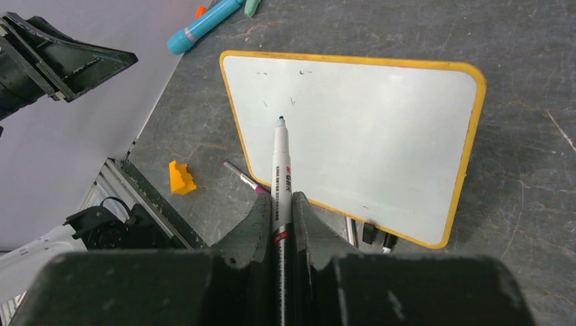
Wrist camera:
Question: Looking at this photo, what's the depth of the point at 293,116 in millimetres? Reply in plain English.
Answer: The z-distance from the camera to the point at 293,116 is 353 millimetres.

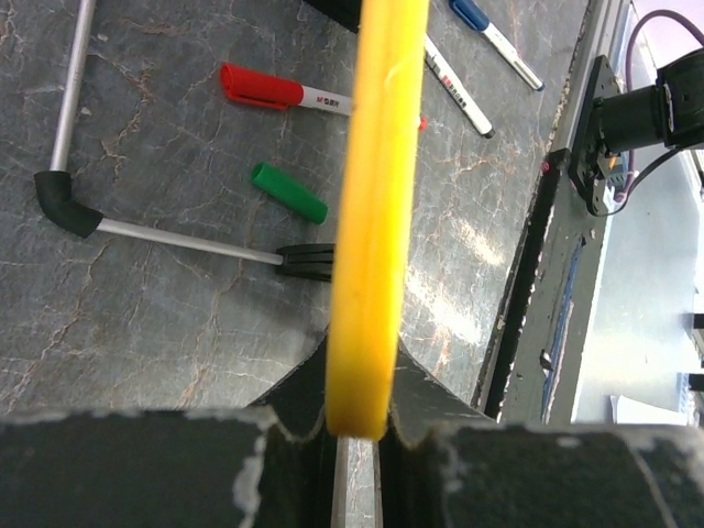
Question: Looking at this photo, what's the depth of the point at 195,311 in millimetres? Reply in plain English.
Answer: The z-distance from the camera to the point at 195,311 is 204 millimetres.

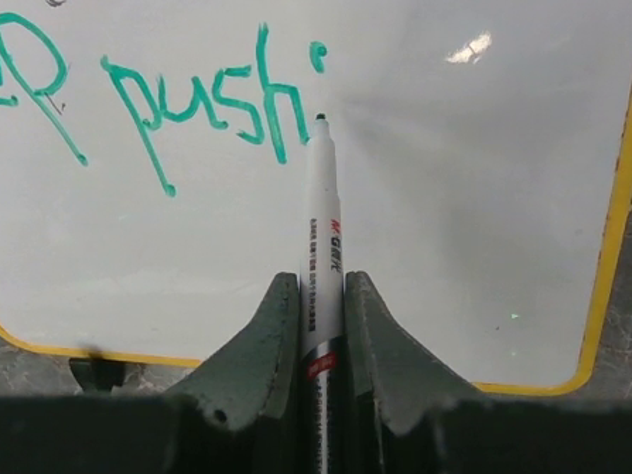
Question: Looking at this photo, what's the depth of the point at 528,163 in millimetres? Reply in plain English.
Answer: The z-distance from the camera to the point at 528,163 is 183 millimetres.

